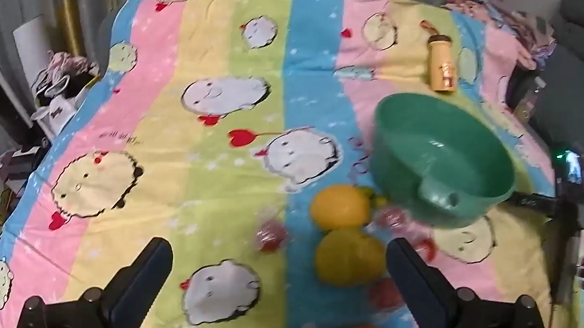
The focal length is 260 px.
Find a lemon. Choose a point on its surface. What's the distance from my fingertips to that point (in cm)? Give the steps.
Where the fingertips would meet: at (281, 233), depth ≈ 13.1 cm
Lemon: at (340, 205), depth ≈ 23.5 cm
Ahead = object depth - fingertip depth = 23.5 - 13.1 = 10.4 cm
Right of the fingertips ≈ 5.5 cm
Down from the fingertips ≈ 0.2 cm
Straight-line distance = √(ahead² + right² + down²) = √(10.4² + 5.5² + 0.2²) = 11.8 cm
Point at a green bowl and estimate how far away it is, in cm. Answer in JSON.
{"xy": [437, 162], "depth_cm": 33.5}
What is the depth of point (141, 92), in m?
0.454
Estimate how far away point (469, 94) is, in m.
0.546
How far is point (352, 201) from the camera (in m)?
0.236
